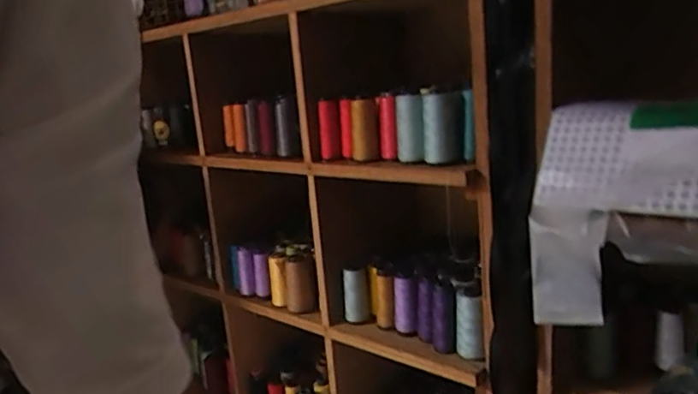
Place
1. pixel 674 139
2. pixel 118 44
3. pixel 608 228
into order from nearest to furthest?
1. pixel 118 44
2. pixel 674 139
3. pixel 608 228

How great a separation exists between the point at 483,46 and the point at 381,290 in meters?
0.488

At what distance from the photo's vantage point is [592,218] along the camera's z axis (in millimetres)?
646

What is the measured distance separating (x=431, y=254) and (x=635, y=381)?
1.265 ft

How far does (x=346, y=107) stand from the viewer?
3.156ft

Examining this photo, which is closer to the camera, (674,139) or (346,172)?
(674,139)

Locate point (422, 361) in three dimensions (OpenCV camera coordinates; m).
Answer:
(0.124, 0.275, 0.940)

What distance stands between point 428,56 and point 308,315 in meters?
0.572

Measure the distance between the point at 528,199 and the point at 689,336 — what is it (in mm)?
354

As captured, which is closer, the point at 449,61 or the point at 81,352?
the point at 81,352

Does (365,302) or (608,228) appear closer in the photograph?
(608,228)

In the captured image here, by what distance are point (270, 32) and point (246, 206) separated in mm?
456

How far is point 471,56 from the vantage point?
76.8 cm

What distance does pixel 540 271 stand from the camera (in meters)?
0.645

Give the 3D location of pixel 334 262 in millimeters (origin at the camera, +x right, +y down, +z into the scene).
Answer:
(-29, 136, 1167)

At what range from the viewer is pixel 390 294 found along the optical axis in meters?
1.028

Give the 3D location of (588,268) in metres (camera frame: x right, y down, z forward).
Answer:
(0.270, 0.081, 0.634)

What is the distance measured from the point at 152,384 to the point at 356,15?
0.746 metres

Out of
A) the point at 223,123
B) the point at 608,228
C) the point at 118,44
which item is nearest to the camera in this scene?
the point at 118,44

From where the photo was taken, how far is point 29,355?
9.56 inches

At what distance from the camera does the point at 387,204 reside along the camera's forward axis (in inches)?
42.63

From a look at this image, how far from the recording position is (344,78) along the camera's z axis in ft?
3.103

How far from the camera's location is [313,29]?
93.7cm
